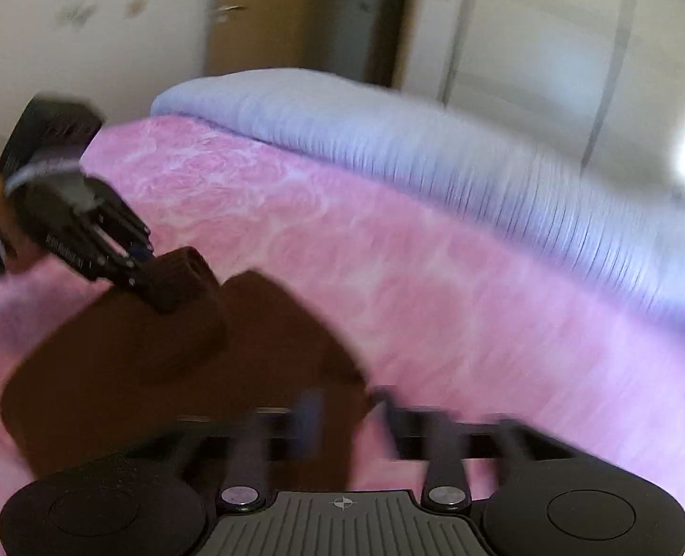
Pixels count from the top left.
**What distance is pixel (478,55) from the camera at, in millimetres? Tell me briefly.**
Seen from the camera, pixel (478,55) lies at a depth of 1287 millimetres.

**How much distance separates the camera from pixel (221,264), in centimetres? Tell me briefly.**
The estimated depth of pixel (221,264) from the camera is 40.6 centimetres.

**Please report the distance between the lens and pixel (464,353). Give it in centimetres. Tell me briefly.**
Looking through the camera, pixel (464,353) is about 34.6 centimetres away.

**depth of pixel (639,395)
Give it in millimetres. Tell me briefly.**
In camera coordinates, pixel (639,395) has a depth of 313 millimetres.

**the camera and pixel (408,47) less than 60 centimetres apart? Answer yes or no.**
No.

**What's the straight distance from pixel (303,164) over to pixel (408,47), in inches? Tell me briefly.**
In the real scene, pixel (303,164) and pixel (408,47) are separated by 48.0 inches, point to point.

